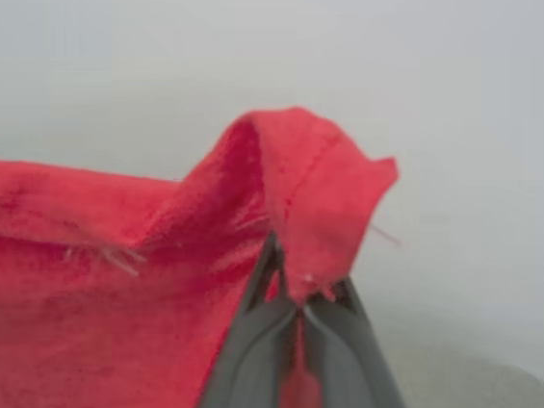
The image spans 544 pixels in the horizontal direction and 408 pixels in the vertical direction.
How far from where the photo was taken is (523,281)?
634 mm

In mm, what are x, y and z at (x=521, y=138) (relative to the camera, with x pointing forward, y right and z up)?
(531, 288, 77)

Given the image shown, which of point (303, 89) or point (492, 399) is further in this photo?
point (303, 89)

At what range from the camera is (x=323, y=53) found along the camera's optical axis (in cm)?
54.4

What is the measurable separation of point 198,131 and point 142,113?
83 millimetres

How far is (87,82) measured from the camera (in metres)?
0.654

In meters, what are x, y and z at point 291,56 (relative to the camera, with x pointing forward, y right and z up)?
(0.556, 0.023, 0.173)

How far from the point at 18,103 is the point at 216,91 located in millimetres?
317

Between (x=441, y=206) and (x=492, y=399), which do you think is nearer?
(x=492, y=399)

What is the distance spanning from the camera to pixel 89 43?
0.622 meters

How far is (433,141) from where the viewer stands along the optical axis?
563 mm

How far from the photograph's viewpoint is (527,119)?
519mm

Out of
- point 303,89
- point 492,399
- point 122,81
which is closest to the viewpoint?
point 492,399

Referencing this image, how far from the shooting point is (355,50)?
531mm

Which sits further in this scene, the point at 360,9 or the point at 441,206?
the point at 441,206

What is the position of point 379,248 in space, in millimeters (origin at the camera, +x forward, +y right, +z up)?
(668, 154, -64)

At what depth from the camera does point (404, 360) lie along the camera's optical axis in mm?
489

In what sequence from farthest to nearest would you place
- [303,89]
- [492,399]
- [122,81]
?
[122,81], [303,89], [492,399]

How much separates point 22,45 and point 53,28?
6.1 centimetres

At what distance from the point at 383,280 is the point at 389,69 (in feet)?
1.040

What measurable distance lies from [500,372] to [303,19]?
0.448m

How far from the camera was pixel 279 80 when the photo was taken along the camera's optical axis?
575 millimetres

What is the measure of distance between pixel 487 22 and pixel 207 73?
1.073 feet
